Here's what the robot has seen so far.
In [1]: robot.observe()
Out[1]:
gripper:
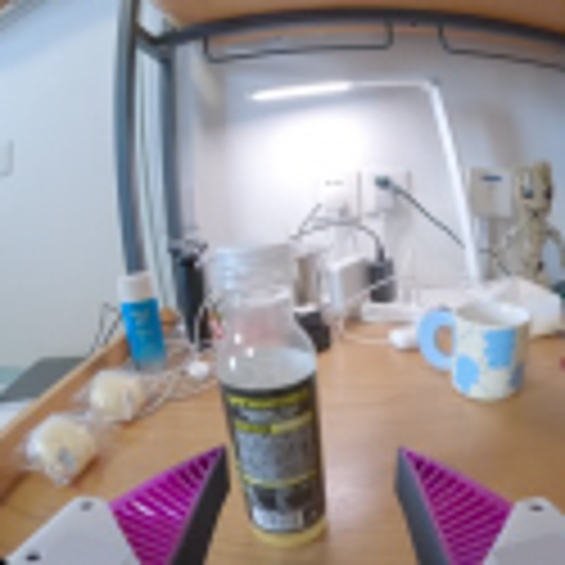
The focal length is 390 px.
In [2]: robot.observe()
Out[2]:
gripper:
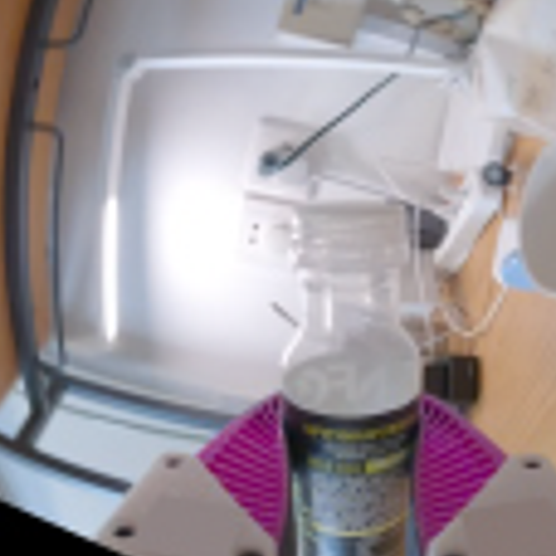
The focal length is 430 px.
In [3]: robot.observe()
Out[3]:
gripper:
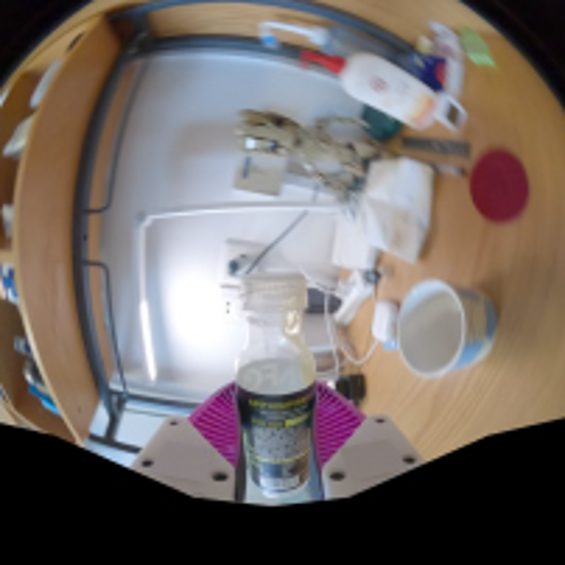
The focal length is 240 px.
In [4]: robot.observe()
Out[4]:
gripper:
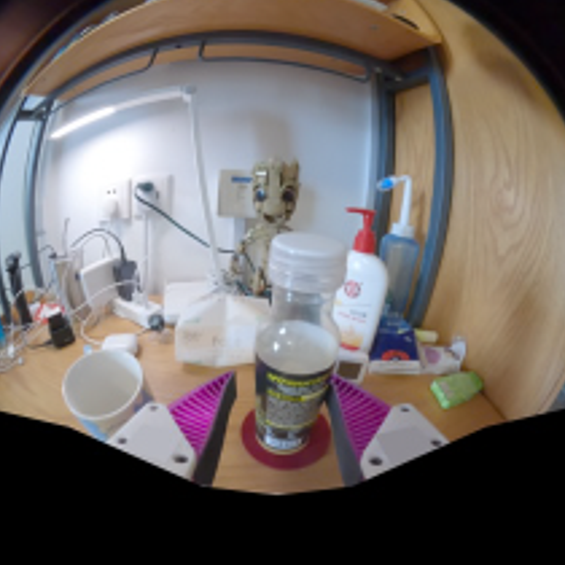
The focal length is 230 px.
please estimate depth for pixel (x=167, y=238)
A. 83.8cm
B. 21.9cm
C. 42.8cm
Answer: C
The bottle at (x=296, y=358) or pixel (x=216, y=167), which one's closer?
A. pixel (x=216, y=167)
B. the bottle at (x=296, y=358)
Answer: B
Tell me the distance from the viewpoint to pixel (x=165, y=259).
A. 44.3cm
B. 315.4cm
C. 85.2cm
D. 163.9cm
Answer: A
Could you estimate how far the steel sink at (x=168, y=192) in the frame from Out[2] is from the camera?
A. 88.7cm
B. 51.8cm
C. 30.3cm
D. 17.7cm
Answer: B
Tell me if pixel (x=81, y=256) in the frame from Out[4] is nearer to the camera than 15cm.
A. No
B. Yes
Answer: A
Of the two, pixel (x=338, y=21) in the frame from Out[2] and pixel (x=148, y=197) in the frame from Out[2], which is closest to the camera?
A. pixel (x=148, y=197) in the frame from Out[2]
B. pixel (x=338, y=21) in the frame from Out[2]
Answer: B
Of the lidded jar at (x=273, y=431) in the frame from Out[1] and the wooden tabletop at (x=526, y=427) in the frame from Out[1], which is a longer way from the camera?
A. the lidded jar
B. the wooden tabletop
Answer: B
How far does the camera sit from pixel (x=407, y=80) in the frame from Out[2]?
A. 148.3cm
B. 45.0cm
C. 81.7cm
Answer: B
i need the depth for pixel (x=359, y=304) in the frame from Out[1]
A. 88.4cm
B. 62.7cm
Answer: B
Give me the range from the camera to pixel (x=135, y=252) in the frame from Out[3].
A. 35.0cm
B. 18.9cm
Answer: A
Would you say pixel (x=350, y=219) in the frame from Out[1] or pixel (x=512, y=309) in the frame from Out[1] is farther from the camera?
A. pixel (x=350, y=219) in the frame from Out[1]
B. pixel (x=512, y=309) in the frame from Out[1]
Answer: A
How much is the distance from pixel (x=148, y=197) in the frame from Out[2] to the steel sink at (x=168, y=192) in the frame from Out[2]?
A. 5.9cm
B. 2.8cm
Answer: B
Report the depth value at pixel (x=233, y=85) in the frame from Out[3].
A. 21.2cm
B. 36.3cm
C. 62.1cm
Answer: B
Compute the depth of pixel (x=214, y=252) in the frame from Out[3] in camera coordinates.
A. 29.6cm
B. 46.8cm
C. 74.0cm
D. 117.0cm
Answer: B
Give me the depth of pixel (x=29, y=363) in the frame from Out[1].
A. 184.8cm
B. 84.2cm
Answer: B
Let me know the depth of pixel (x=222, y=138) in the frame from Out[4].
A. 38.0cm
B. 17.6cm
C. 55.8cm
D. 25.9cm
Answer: A
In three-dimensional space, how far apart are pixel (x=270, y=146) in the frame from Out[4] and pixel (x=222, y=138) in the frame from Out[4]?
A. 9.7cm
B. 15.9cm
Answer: A
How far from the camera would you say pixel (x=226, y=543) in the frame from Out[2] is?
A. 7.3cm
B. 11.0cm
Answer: A
